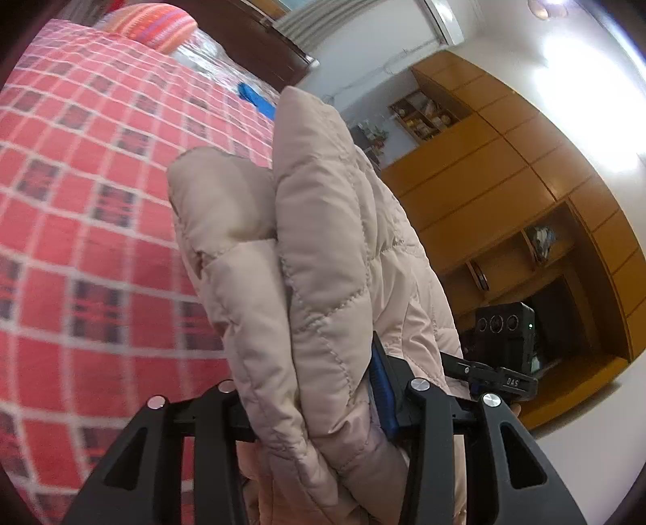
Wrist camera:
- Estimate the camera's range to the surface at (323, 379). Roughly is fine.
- 72 mm.
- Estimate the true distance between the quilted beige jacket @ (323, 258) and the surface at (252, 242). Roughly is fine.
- 23 mm.
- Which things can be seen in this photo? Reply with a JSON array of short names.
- ["beige quilted fabric item", "black gripper jaws", "red plaid bedspread", "striped pillow", "wooden wall unit", "black speaker-like box", "curtain", "white wall"]
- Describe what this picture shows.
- A black gripper holds a bunched-up beige quilted item beside a bed with a red plaid cover, with a brown wooden wall unit on the right.
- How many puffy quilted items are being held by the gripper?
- One
